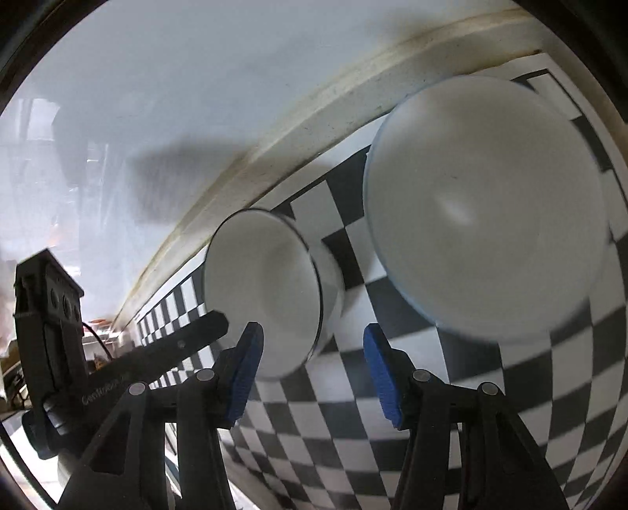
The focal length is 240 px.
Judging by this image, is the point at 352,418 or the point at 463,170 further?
the point at 352,418

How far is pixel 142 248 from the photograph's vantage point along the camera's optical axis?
8.85 inches

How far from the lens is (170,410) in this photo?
0.06 metres

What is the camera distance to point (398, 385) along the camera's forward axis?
70mm

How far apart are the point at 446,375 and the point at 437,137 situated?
14.7cm

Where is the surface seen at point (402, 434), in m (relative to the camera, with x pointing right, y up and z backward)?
(0.068, -0.127, -0.141)

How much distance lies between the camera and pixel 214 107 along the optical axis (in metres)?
0.10

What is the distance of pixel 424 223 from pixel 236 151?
130mm

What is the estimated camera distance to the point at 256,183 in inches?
7.48

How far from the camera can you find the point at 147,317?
0.42m

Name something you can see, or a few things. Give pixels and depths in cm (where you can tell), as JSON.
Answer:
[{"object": "larger white bowl", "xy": [483, 204], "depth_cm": 11.1}, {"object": "small white bowl", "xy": [267, 290]}]

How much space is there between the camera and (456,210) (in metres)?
0.12

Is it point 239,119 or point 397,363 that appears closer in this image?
point 397,363

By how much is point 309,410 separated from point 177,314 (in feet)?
0.81

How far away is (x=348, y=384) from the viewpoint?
166 millimetres

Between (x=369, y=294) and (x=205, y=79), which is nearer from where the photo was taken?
(x=205, y=79)

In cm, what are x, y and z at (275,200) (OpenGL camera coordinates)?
(-3.1, 5.5, -19.6)

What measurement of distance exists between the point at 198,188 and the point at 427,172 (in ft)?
0.55
